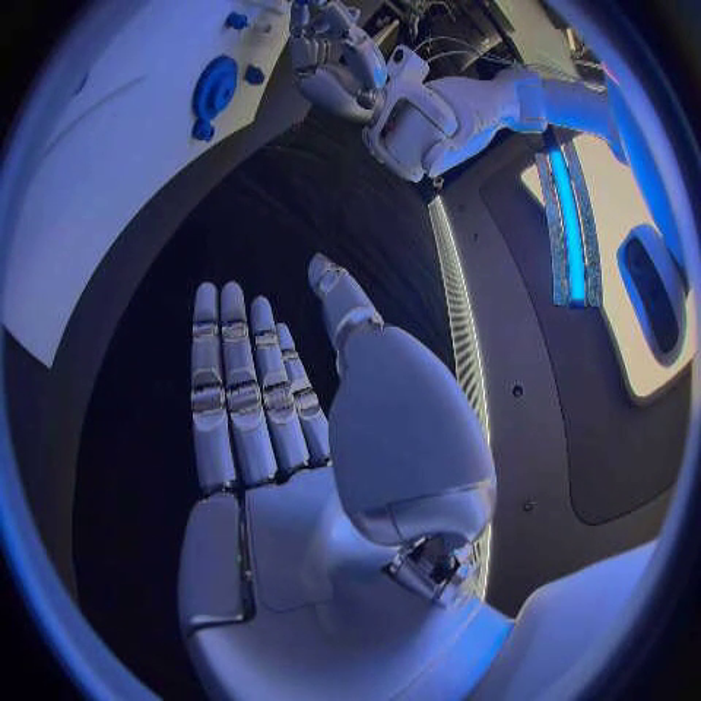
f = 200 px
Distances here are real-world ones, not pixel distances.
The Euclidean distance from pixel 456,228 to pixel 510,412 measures 179.8 cm.
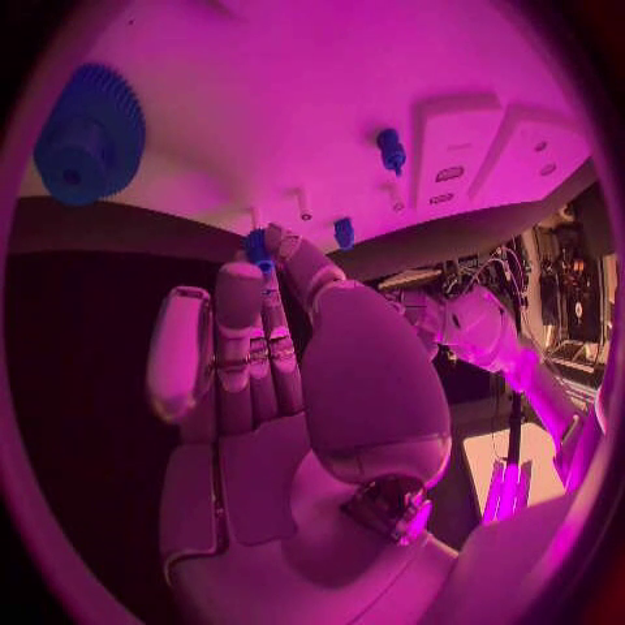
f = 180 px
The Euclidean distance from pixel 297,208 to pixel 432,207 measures 13.6 cm.
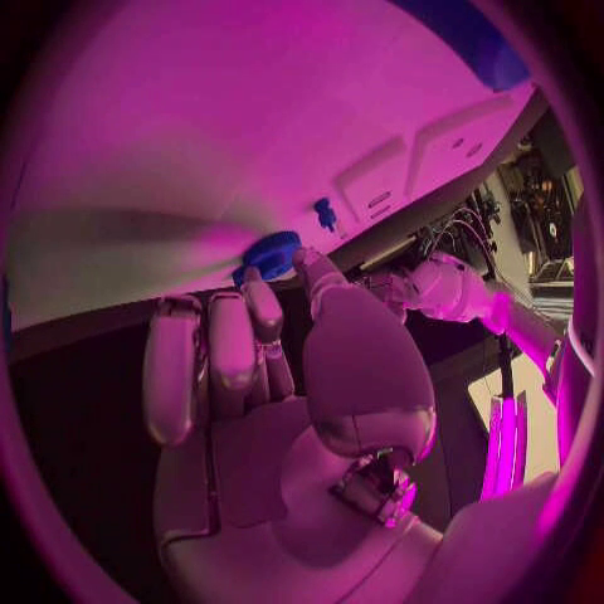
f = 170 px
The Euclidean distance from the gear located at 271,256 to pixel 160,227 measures 9.0 cm.
